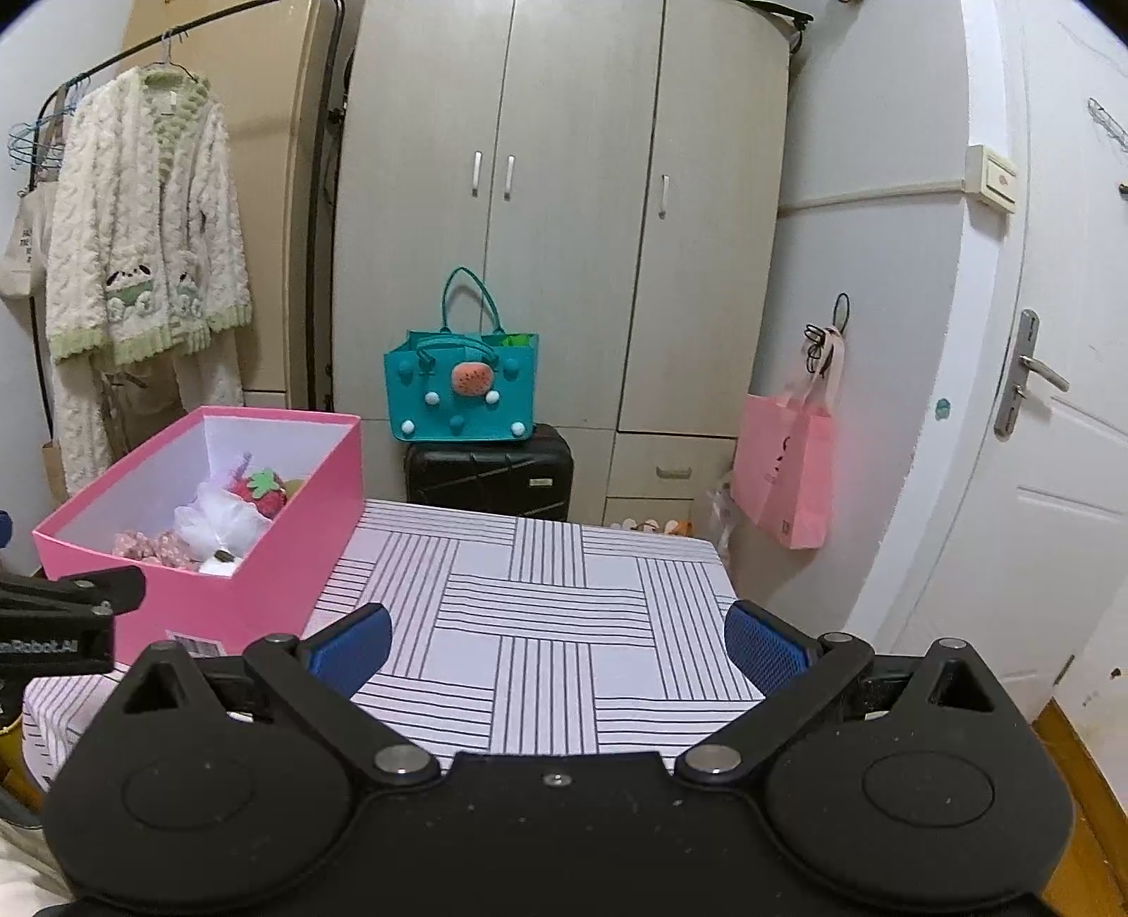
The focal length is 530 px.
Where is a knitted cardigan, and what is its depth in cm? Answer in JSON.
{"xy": [146, 265], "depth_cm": 73.4}
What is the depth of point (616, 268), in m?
1.127
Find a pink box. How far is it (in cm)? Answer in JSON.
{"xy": [272, 593], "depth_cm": 31.4}
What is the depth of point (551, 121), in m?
0.954
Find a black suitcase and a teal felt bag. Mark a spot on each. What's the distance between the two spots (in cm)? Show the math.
Black suitcase: pixel (511, 479), depth ≈ 108.0 cm
Teal felt bag: pixel (452, 386), depth ≈ 101.3 cm
Offset across the image ≈ 21.4 cm
Depth offset = 108.0 - 101.3 = 6.7 cm
Distance = √(offset across the image² + depth offset²) = √(21.4² + 6.7²) = 22.4 cm
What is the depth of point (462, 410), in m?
1.040
